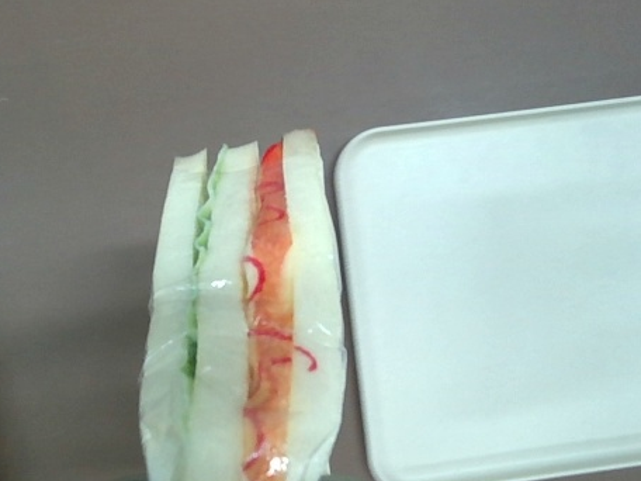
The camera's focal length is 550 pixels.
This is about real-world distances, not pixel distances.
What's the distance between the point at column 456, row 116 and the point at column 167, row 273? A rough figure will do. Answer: Around 317 millimetres, point to point.
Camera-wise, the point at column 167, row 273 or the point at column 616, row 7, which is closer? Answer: the point at column 167, row 273
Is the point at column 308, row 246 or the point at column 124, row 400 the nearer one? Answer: The point at column 308, row 246 is in front.
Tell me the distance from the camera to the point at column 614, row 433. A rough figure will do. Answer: Roughly 412 millimetres.
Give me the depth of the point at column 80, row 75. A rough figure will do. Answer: About 378 millimetres.
